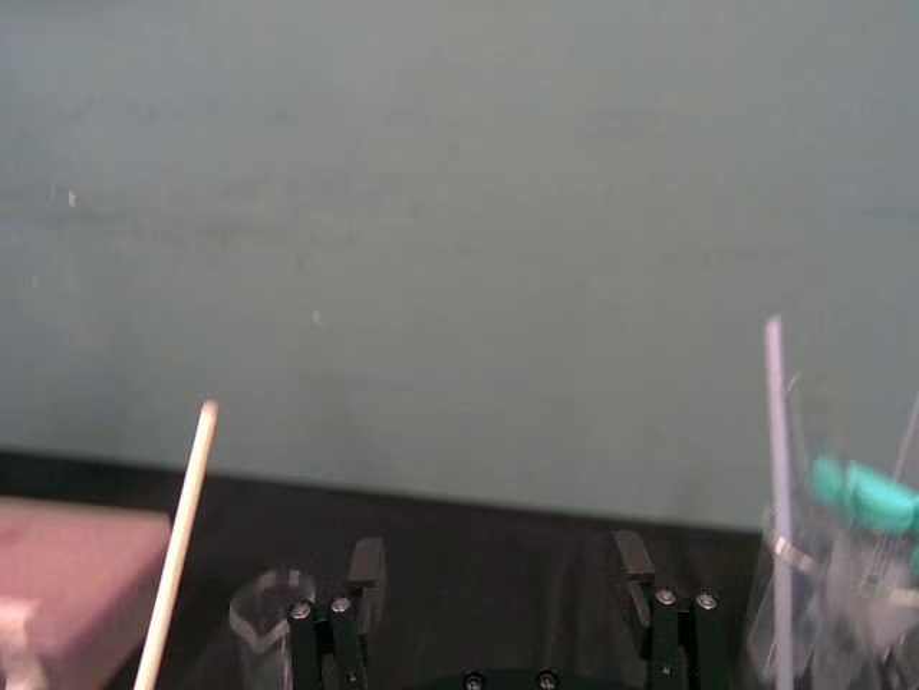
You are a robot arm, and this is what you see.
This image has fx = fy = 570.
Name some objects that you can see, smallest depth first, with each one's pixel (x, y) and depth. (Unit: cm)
- teal plastic object: [869, 498]; 23.5 cm
- clear plastic cup: [834, 594]; 25.1 cm
- pink box: [78, 584]; 27.2 cm
- clear plastic cup: [259, 610]; 28.4 cm

